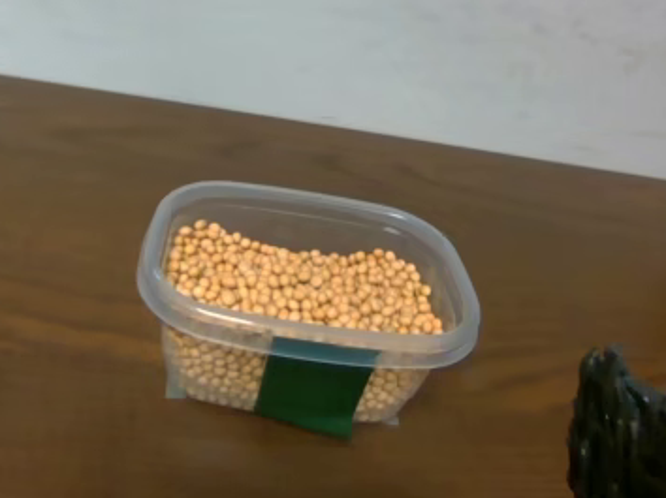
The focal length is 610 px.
Question: How far away does the container near (217, 339) sit from the point where this was shot in cm?
Answer: 25.2

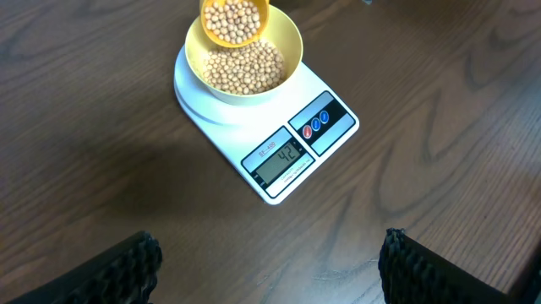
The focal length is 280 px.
Question: How far away does the white scale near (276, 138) sit from the point where this was shot in cm?
Answer: 31.7

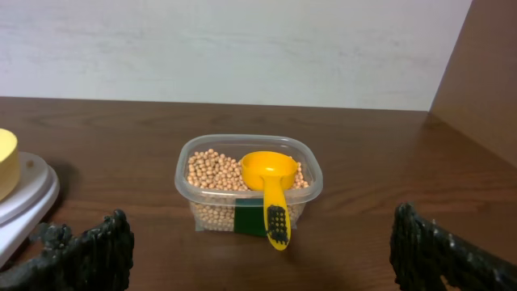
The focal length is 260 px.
Question: How far away does the scale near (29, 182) sit from the point where this was shot in cm?
Answer: 29.9

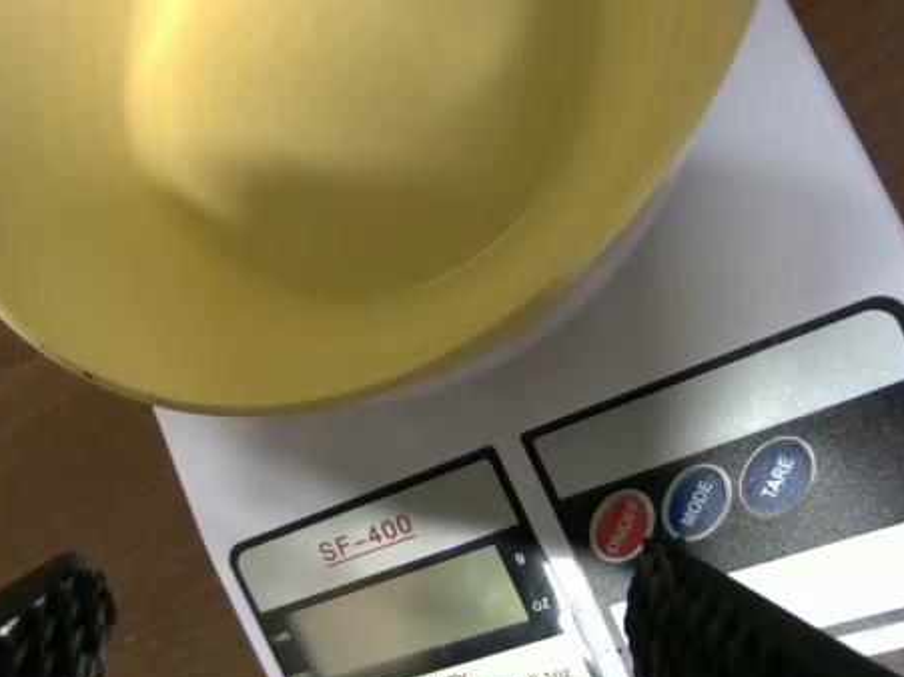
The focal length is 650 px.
Question: How far away does the display sit from the point where this was shot in cm?
Answer: 13.9

